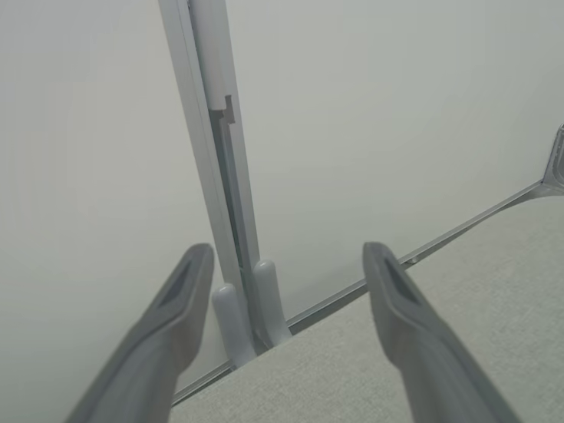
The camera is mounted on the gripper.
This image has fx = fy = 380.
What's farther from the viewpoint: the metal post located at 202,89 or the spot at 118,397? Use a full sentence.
For the metal post located at 202,89 versus the spot at 118,397, the deeper object is the metal post located at 202,89.
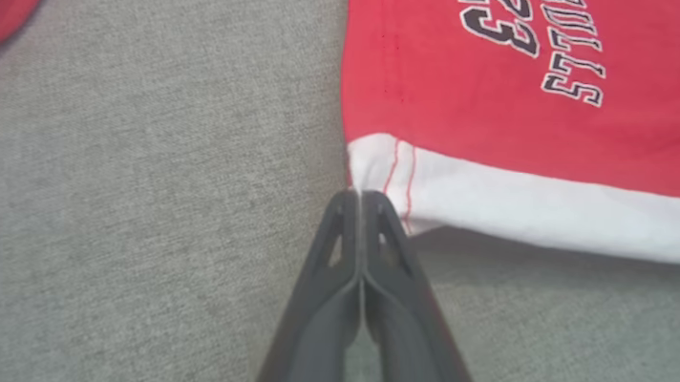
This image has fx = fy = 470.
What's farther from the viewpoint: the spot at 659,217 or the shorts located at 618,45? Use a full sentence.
For the spot at 659,217 versus the shorts located at 618,45, the deeper object is the shorts located at 618,45.
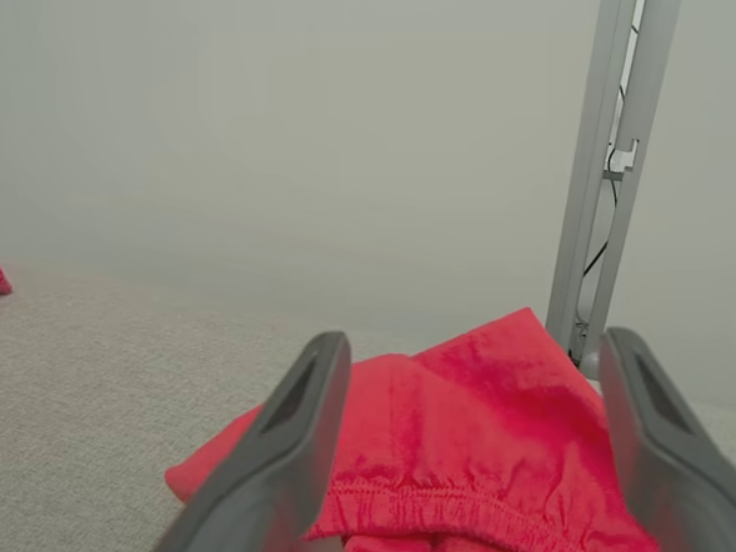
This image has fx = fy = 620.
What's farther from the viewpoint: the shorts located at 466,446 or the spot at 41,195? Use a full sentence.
For the shorts located at 466,446 versus the spot at 41,195, the deeper object is the spot at 41,195.
